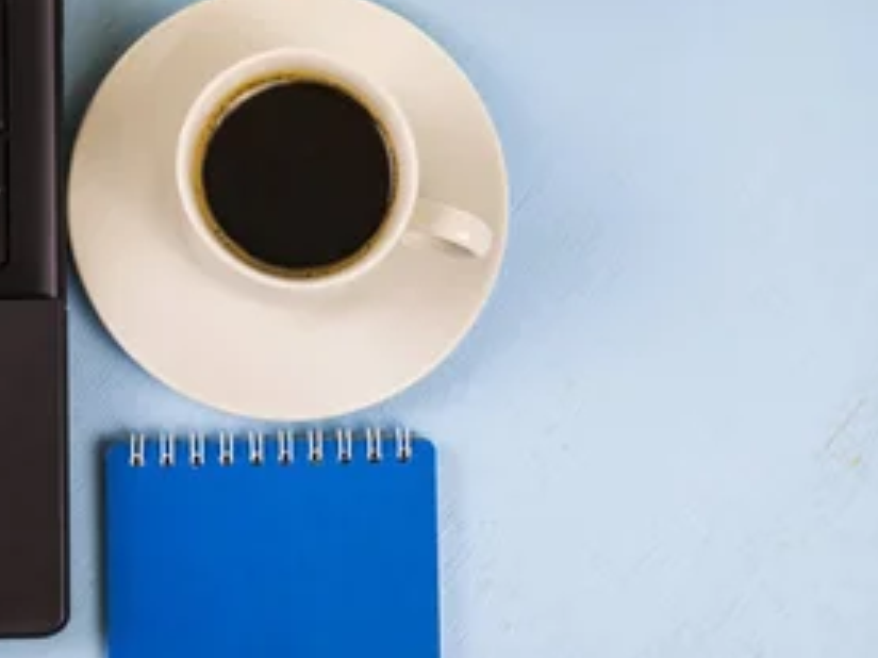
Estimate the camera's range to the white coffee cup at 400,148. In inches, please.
29.3 in or so.
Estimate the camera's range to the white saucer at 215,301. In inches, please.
30.7 in or so.
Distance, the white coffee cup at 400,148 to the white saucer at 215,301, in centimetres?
It comes to 7.5 cm.
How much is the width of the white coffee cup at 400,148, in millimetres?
Around 62 mm, I'd say.
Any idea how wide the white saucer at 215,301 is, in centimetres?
12.3 cm wide.
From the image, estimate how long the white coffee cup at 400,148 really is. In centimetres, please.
Around 8.9 cm, longest side.
